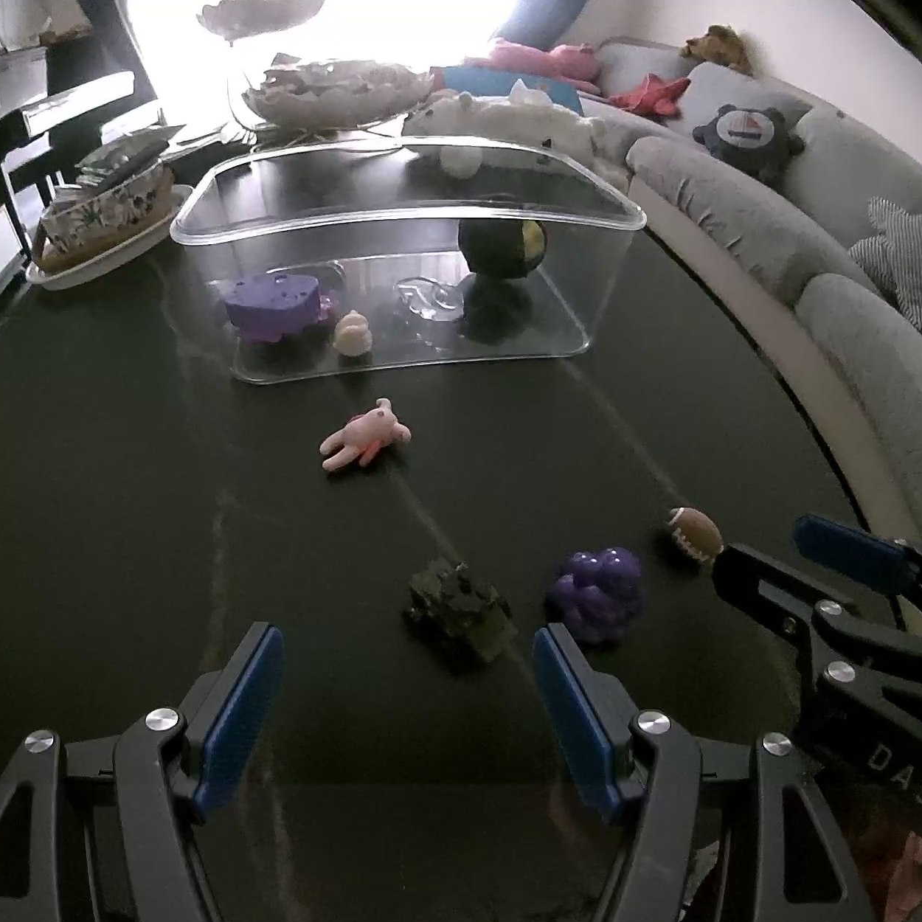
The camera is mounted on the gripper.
Input: Do you think the green toy tank is narrow enough for the gripper fingers if they open to 0.02m? (yes/no)
Output: no
Input: Given that the plate near (104,261) won't move, must the small brown football go left or right to reach it?
Output: left
Input: Express, in the camera's frame, the shift needed to bring the pink plush toy near (366,442) to the location of the purple grape toy near (599,594): left/right, up/down, forward/back.
Output: right: 0.085m / down: 0.059m / back: 0.048m
Input: hey, quick one: if someone slid the plate near (104,261) over to the pink plush toy near (366,442), would it be getting closer to the camera or farther from it?
Output: closer
Input: left or right: which way does the purple grape toy near (599,594) go to reach the green toy tank?
Output: left
Input: compared to the plate near (104,261), is the small brown football farther from or closer to the camera?
Output: closer
